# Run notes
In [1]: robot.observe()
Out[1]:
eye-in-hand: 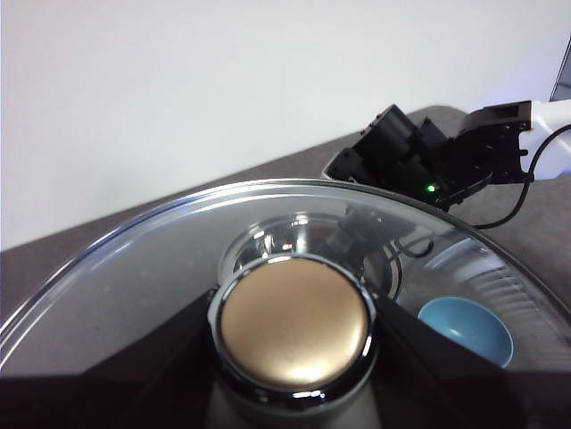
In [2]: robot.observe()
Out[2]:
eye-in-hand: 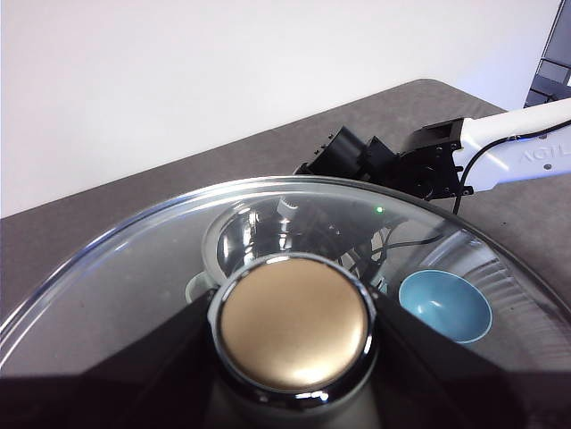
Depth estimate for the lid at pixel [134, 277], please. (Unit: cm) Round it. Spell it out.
Nineteen centimetres.

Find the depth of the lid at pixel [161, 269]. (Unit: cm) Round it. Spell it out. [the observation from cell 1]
Twenty centimetres.

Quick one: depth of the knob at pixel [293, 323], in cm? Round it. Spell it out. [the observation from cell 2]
Ten centimetres.

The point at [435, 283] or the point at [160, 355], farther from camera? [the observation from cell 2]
The point at [435, 283].

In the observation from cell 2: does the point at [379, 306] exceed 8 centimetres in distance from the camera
Yep.

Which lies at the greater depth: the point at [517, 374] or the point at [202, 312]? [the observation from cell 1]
The point at [202, 312].

